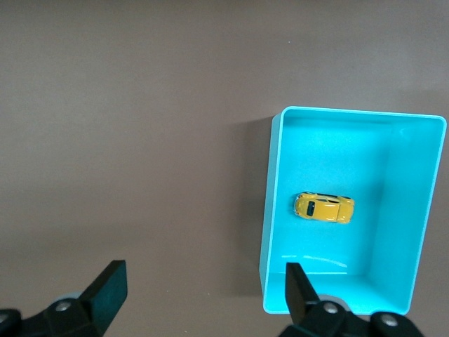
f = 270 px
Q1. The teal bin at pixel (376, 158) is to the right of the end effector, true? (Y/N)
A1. Y

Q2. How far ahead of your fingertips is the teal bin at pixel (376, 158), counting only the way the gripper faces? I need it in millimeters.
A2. 330 millimeters along the approach axis.

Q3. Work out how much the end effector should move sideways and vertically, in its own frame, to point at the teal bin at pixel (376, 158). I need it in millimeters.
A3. It's 286 millimeters to the right and 42 millimeters up.

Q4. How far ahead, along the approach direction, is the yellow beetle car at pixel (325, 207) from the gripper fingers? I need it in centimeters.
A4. Roughly 29.6 centimeters ahead of the tips.

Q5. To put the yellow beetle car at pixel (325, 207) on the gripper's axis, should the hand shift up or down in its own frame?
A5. Move the gripper down.

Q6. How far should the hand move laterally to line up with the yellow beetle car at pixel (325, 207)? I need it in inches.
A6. From here, 7.2 inches to the right.

